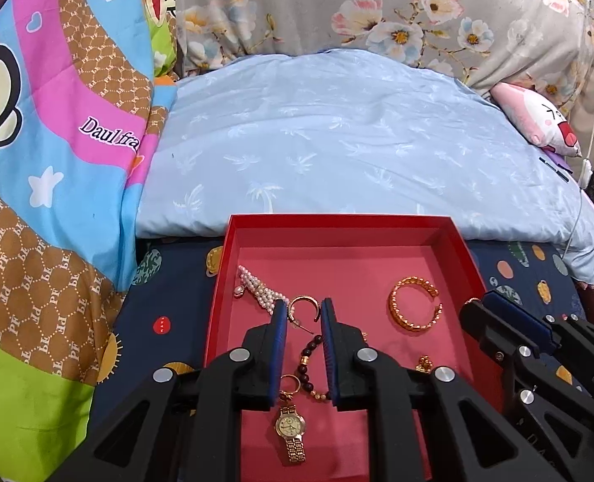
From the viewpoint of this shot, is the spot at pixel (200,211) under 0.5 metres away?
yes

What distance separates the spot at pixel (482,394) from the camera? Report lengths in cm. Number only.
15.8

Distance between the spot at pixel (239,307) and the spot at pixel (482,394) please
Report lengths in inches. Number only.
9.9

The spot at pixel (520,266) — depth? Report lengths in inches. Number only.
10.5

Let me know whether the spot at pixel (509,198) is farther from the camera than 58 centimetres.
no

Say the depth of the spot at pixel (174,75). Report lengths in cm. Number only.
58.8

